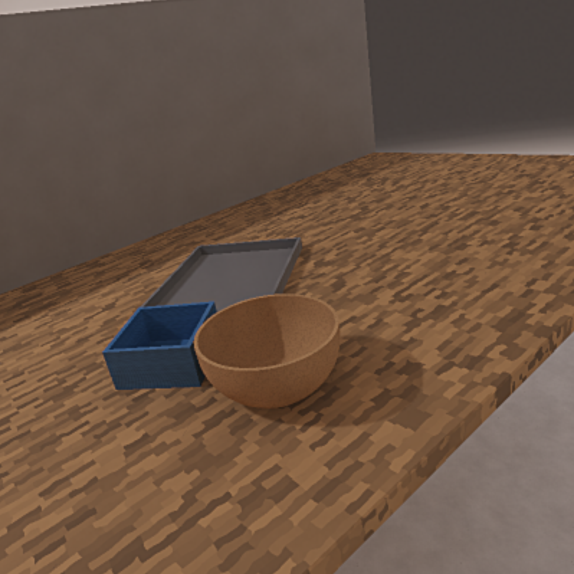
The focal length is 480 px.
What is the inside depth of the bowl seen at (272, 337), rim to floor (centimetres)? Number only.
7.6

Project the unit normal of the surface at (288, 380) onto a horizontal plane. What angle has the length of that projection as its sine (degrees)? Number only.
83

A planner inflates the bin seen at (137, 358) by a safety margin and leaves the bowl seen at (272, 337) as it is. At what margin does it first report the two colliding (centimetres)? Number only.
1.3

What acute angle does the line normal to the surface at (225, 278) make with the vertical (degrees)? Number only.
0

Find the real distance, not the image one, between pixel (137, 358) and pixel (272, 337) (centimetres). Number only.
18.2

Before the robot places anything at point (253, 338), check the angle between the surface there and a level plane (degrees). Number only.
59

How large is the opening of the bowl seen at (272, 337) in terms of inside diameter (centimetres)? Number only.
16.5

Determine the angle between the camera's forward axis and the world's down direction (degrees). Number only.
65

